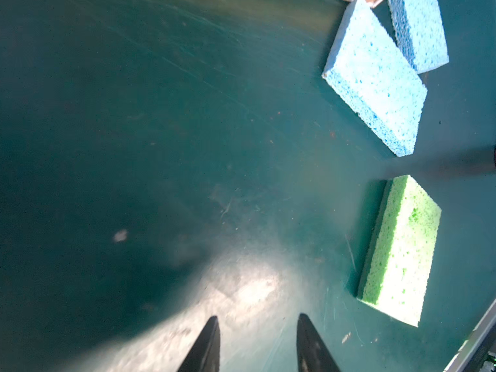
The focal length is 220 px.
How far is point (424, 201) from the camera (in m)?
0.208
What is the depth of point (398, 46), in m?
0.224
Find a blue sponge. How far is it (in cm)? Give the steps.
Position in the image: (369, 74)
Edges: (338, 30), (415, 140)
Size in pixels = √((415 − 338)² + (140 − 30)²) = 134 px
Actual size ≈ 12.1 cm
Depth = focal length × actual size ÷ size in pixels = 220 × 12.1 ÷ 134 = 19.9 cm
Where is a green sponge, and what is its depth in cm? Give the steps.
Position in the image: (397, 266)
Edges: (387, 314), (415, 180)
Size in pixels = √((415 − 387)² + (314 − 180)²) = 137 px
Actual size ≈ 11.3 cm
Depth = focal length × actual size ÷ size in pixels = 220 × 11.3 ÷ 137 = 18.1 cm
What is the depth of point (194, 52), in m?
0.128
